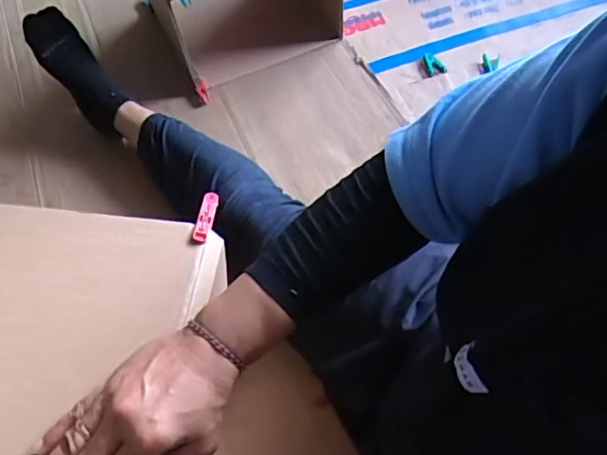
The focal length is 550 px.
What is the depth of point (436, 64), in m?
0.933
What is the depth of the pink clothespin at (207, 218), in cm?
47.7
